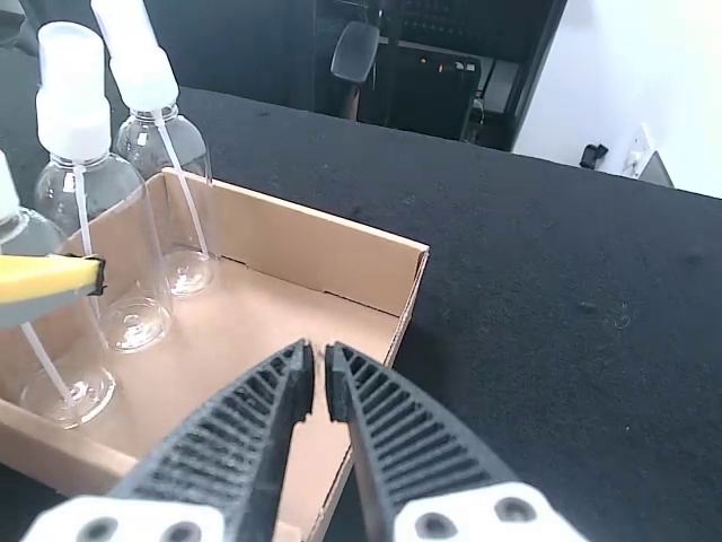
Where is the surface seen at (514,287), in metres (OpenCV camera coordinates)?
(0.097, 0.013, 0.309)

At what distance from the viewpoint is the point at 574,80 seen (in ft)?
5.096

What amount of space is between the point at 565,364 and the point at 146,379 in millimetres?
209

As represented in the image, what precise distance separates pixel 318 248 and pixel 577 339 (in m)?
0.150

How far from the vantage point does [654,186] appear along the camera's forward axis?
41.0 centimetres

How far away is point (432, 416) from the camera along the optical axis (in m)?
0.103

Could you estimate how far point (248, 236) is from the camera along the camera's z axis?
11.11 inches

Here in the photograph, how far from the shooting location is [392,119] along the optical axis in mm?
1652

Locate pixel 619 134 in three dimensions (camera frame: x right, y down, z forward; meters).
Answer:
(0.760, -0.373, 1.470)

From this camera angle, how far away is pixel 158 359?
24.6 centimetres

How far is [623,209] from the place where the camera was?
38.3cm

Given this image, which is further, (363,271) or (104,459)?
(363,271)

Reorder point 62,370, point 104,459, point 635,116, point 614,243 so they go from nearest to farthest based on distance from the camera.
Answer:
point 104,459
point 62,370
point 614,243
point 635,116

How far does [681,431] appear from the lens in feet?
0.800

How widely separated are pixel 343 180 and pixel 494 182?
0.117 metres

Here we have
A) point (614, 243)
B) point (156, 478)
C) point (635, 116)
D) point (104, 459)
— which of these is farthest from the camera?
point (635, 116)

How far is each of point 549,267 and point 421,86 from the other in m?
1.370

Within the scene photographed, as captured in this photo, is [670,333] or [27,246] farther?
[670,333]

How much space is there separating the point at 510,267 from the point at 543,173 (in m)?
0.128

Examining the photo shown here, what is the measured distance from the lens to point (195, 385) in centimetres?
23.8

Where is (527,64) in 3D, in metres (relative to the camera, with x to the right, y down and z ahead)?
(0.572, -0.660, 1.694)

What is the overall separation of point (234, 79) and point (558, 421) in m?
0.644

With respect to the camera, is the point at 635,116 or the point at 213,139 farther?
the point at 635,116
